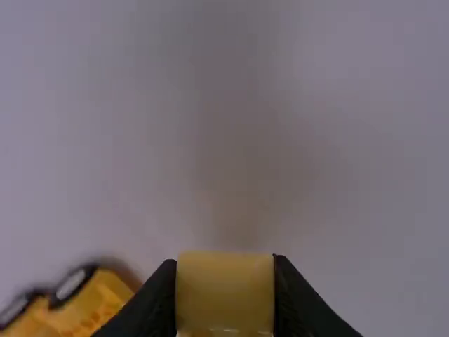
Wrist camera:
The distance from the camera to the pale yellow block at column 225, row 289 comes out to 8cm.
